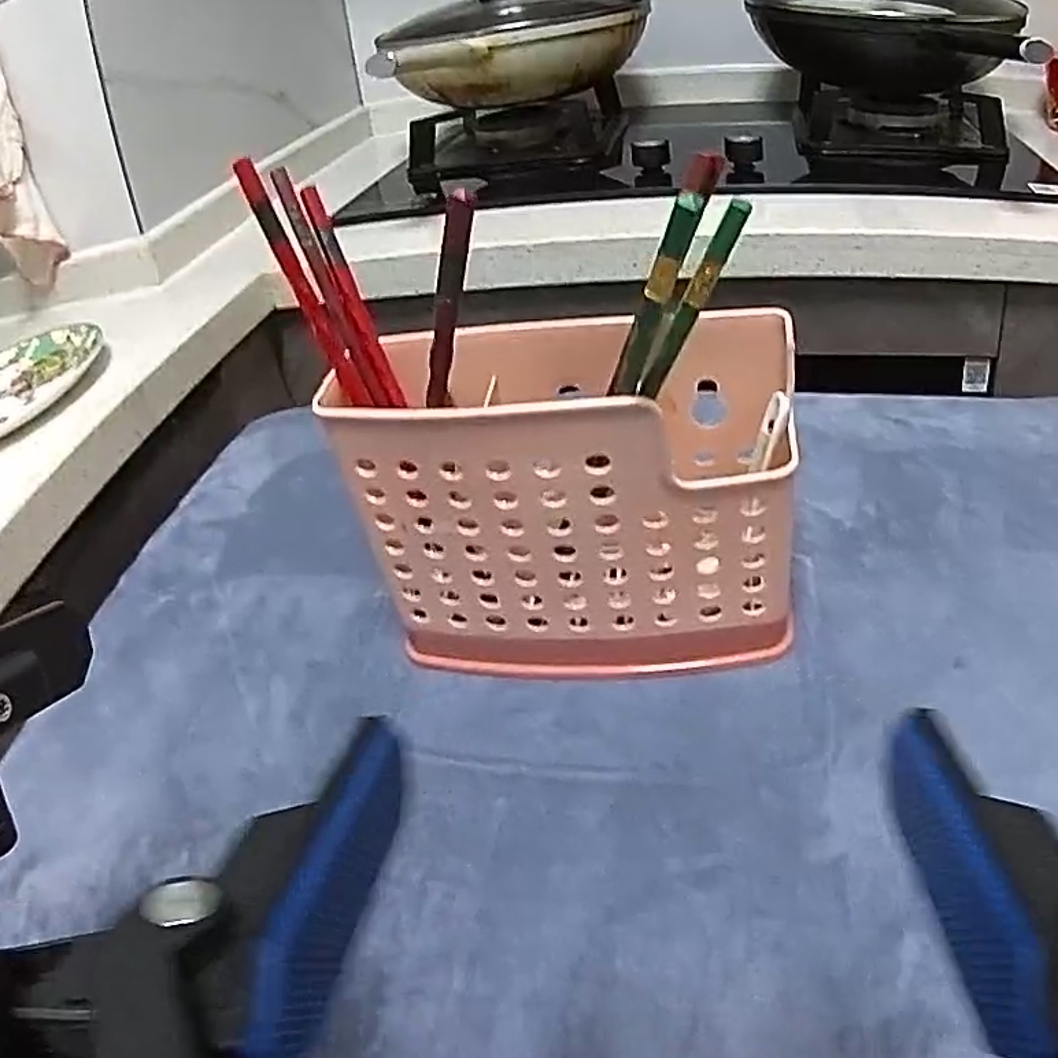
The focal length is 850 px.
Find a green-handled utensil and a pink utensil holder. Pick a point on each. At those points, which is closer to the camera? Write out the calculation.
Green-handled utensil: at (736, 211), depth ≈ 25.0 cm
Pink utensil holder: at (546, 532), depth ≈ 33.6 cm
Depths: 25.0 < 33.6
Closer to the camera: green-handled utensil
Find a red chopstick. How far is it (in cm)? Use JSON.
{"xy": [272, 229], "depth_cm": 30.4}
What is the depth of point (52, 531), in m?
0.472
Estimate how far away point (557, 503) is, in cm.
32.7
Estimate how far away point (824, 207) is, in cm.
70.7
